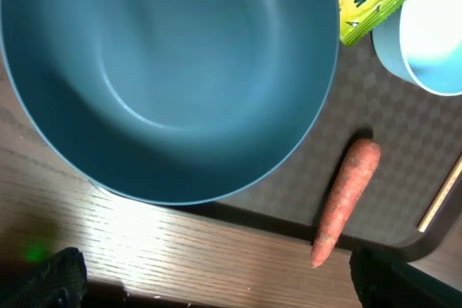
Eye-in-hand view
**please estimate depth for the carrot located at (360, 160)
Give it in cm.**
Approximately 26.0 centimeters

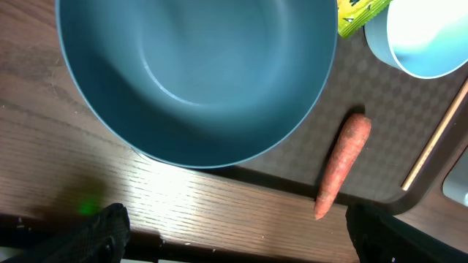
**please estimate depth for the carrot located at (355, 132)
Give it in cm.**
Approximately 26.0 centimeters

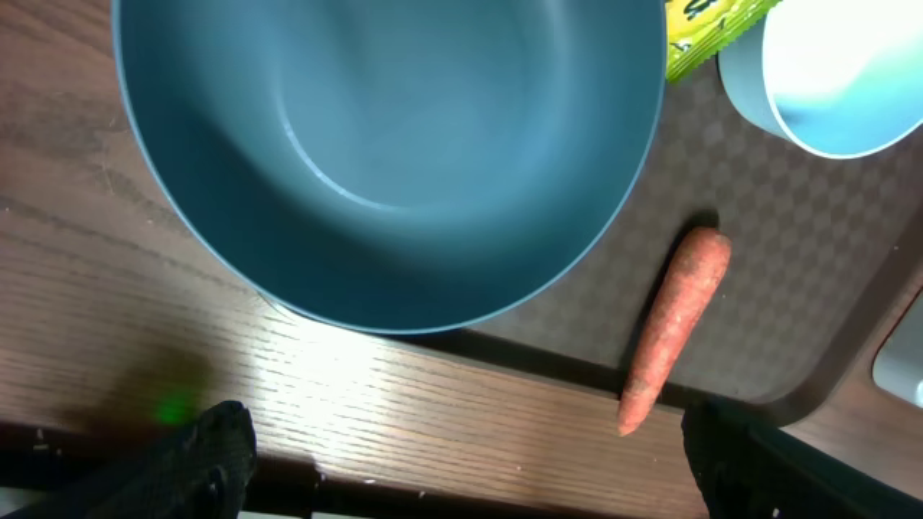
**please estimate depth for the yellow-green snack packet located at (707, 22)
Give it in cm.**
Approximately 20.2 centimeters

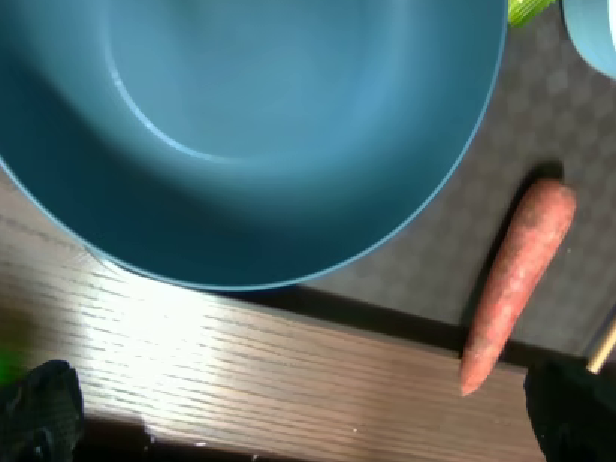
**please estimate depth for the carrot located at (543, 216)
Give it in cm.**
Approximately 26.0 centimeters

